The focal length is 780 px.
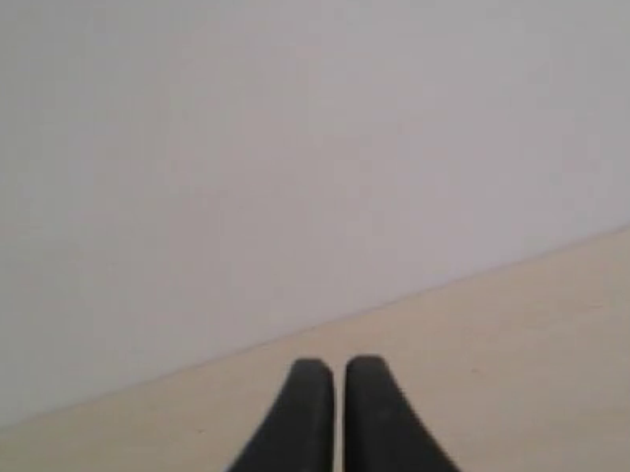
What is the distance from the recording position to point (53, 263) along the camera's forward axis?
0.725m

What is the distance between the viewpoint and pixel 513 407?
0.510 metres

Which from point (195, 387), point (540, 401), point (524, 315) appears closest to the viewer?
point (540, 401)

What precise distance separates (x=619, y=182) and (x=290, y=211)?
0.286m

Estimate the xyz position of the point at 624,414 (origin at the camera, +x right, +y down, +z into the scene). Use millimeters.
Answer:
(183, 105, 463)

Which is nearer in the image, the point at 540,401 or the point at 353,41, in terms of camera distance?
the point at 540,401

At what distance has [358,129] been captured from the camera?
0.657m

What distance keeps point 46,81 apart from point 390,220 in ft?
1.029

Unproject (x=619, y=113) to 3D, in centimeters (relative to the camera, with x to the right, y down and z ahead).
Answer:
(25.3, -10.2, 63.7)

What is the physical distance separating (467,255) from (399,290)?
70 mm

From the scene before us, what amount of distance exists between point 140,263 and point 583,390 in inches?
15.92

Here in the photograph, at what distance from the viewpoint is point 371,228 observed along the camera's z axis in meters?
0.693

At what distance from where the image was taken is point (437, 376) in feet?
1.910

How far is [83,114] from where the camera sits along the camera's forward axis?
0.667 m

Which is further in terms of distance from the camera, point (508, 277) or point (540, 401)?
point (508, 277)

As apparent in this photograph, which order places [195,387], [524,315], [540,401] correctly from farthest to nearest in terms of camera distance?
[195,387], [524,315], [540,401]

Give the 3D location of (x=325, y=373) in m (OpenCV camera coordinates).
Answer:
(0.001, 0.019, 0.109)

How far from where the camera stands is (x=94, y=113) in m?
0.666

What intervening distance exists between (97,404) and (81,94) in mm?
303

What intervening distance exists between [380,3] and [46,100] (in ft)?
0.953

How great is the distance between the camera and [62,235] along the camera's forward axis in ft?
2.338

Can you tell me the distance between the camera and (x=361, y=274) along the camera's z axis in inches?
28.02
